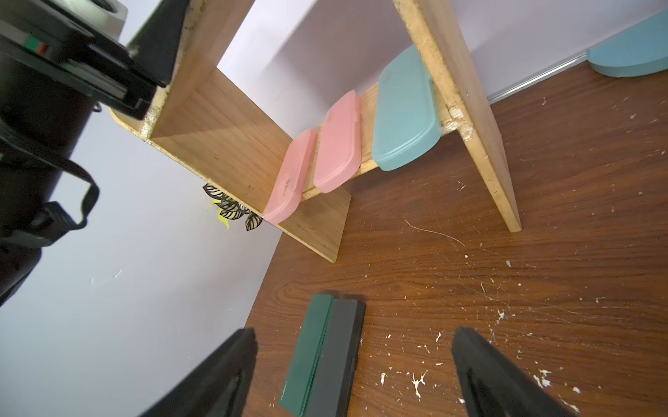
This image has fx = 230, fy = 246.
Input: For this image, determine the depth of the pink case at (289, 177). Answer in inches. No need to be exact.
Output: ~16 inches.
Input: Where along the depth axis is the surface at (381, 255), counting from the camera (inches)? No need to be exact.
Output: ~19 inches.
Input: From where the camera stands, is the surface at (389, 69) or the surface at (344, 276) closer?
Output: The surface at (389, 69).
